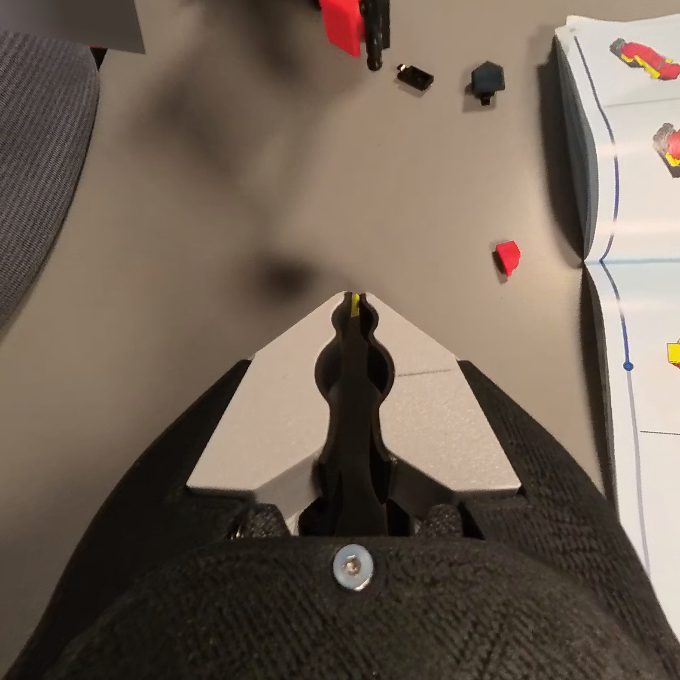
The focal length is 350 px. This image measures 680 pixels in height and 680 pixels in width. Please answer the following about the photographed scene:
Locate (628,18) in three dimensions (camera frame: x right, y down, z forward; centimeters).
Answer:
(14.9, -16.6, 16.5)

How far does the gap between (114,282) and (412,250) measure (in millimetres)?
167

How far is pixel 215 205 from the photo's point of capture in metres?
0.199

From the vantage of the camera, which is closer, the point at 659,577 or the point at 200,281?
the point at 659,577

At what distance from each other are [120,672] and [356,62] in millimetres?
264

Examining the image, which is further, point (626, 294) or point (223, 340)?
point (223, 340)

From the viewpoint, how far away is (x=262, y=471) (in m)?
0.070

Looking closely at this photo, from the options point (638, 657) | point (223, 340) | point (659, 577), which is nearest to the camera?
point (638, 657)

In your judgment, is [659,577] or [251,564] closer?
[251,564]

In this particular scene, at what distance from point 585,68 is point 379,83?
104 mm

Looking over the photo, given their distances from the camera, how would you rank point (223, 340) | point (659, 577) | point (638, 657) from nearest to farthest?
point (638, 657), point (659, 577), point (223, 340)

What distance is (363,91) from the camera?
195mm

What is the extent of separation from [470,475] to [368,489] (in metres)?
0.081

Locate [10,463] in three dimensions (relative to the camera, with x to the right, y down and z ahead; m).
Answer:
(-0.165, 0.061, 0.185)

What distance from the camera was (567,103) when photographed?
0.156 metres

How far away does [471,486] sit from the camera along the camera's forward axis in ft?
0.212

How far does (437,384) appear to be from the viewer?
0.288 ft

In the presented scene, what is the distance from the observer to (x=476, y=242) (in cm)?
15.5

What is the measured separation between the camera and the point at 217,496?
0.067 metres

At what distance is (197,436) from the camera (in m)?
0.077

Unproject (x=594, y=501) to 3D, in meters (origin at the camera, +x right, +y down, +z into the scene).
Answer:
(0.046, 0.029, 0.061)

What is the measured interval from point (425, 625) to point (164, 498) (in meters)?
0.048

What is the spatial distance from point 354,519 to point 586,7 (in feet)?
0.926
